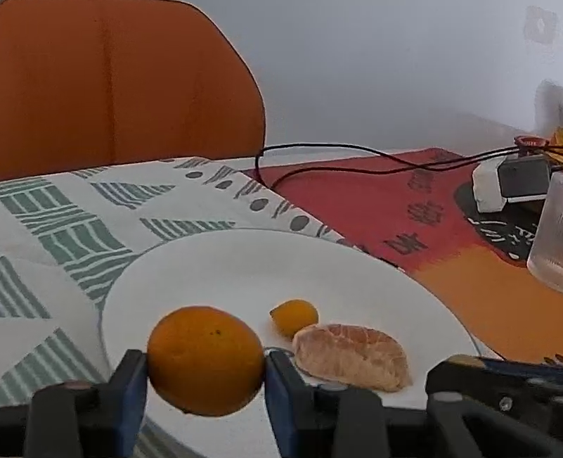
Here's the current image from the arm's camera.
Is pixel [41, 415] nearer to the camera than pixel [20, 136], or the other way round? Pixel [41, 415]
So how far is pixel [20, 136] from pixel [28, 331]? Approximately 41.3cm
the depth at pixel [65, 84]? Approximately 65.7cm
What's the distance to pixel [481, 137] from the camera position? Approximately 83.3cm
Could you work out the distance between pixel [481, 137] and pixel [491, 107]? Approximately 5.5cm
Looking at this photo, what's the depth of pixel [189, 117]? Approximately 80.4cm
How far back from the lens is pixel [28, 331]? Approximately 26.4cm
